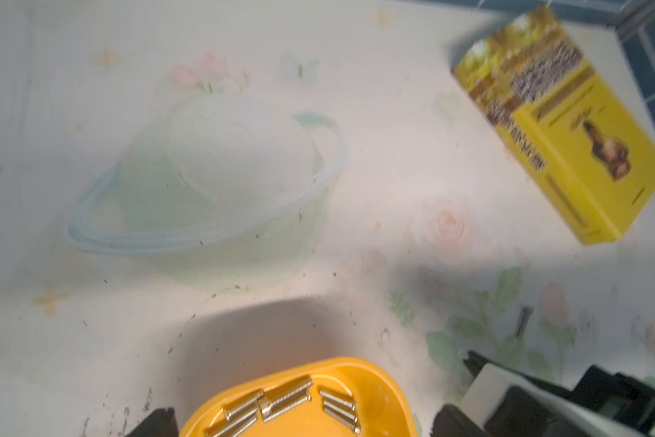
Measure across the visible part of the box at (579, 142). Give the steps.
True size ≈ 27.5 cm
Edges: (495, 32), (635, 216)
Size in the image = √((635 − 495)² + (216 − 32)²) = 231 px
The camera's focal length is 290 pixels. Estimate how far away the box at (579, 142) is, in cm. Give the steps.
Depth = focal length × true size / size in the image = 290 × 27.5 / 231 = 34.5 cm
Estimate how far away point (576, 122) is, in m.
0.37
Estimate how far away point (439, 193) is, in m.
0.34
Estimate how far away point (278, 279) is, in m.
0.27
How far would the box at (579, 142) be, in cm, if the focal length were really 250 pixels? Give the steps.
Depth = focal length × true size / size in the image = 250 × 27.5 / 231 = 29.8 cm
